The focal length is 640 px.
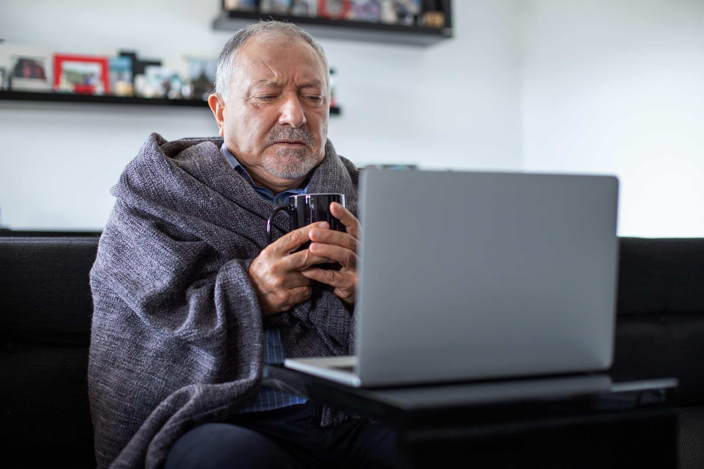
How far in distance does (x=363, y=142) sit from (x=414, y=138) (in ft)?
1.09

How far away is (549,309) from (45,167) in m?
2.92

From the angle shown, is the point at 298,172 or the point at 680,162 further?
the point at 680,162

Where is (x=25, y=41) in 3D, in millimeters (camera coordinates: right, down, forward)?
(-1566, -925, 3061)

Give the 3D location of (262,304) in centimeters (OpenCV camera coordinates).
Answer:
(-16, 13, 116)

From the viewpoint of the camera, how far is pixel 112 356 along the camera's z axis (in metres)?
1.17

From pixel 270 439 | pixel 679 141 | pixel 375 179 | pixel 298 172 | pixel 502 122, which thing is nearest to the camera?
pixel 375 179

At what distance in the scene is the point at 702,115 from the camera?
2869 millimetres

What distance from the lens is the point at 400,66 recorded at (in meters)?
3.83

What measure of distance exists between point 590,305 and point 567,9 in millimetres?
3386

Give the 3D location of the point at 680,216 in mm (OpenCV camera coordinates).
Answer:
(1546, -86, 3008)

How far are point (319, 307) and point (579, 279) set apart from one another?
1.88ft

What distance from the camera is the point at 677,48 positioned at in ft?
9.82

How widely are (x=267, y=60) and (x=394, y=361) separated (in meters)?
0.96

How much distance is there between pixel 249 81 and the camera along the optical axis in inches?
57.6

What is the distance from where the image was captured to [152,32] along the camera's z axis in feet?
10.8

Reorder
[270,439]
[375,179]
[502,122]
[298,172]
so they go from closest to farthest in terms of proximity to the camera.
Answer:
[375,179], [270,439], [298,172], [502,122]

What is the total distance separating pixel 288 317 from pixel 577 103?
2963 mm

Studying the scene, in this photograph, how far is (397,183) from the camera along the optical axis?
668mm

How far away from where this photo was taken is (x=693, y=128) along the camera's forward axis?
9.58 feet

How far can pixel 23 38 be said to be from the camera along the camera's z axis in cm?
305

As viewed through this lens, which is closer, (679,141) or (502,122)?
(679,141)
